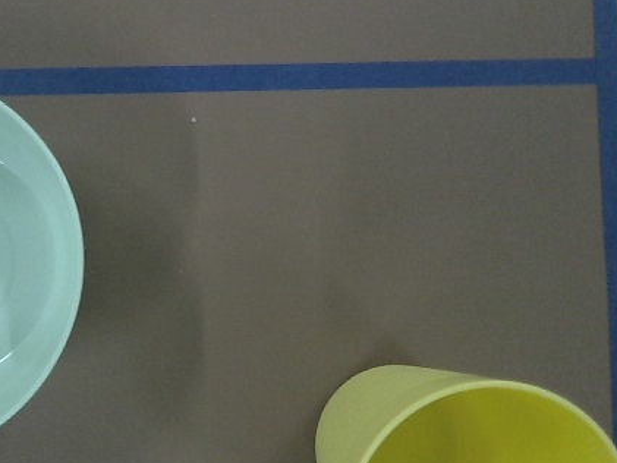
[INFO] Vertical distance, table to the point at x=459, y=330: 0.0 cm
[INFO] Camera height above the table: 25.1 cm
